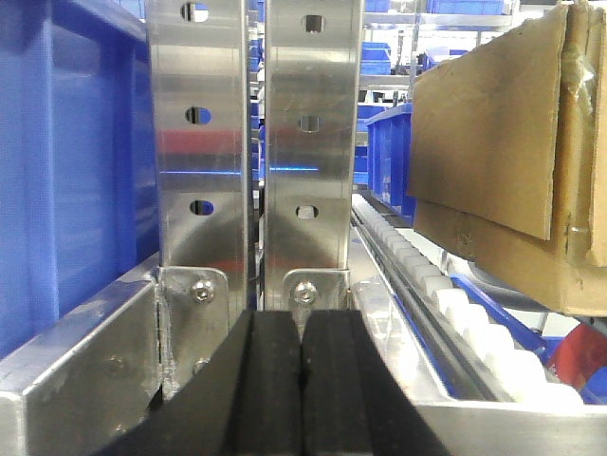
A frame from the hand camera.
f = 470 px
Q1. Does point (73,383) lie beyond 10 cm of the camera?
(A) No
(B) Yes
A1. B

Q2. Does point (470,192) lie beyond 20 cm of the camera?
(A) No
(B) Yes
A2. B

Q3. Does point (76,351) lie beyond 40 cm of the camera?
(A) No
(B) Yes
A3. A

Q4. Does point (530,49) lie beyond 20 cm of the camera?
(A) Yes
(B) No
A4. A

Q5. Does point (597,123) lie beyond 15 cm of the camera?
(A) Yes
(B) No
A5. A

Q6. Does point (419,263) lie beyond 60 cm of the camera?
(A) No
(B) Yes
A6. A

